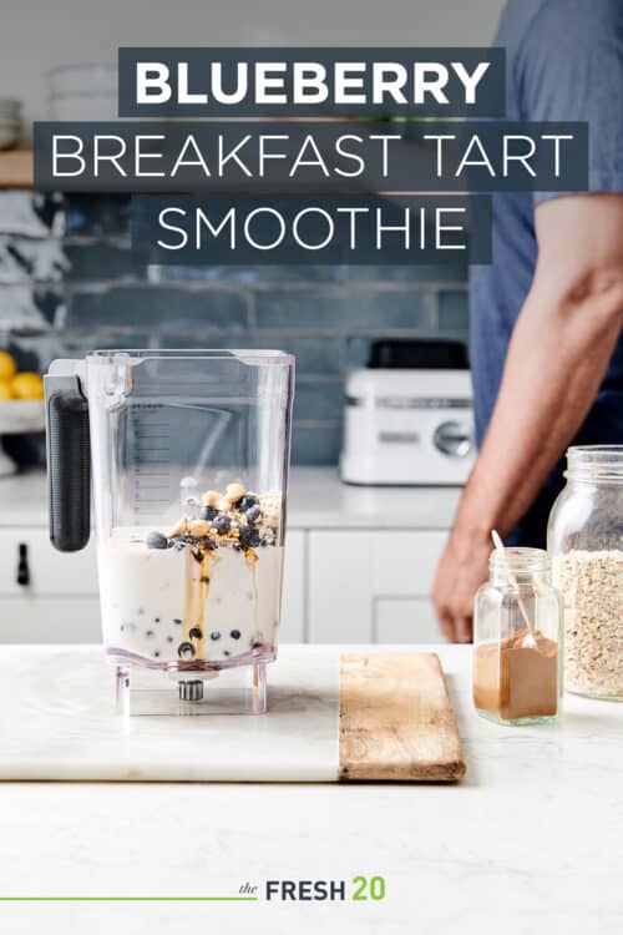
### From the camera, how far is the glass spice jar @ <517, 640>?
117.5 cm

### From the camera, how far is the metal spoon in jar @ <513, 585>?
119.1 cm

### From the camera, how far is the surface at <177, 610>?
117.7 cm

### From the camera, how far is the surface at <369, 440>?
255.8 cm

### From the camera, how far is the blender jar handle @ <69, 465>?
122.8 cm

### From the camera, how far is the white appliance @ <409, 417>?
254.2 cm

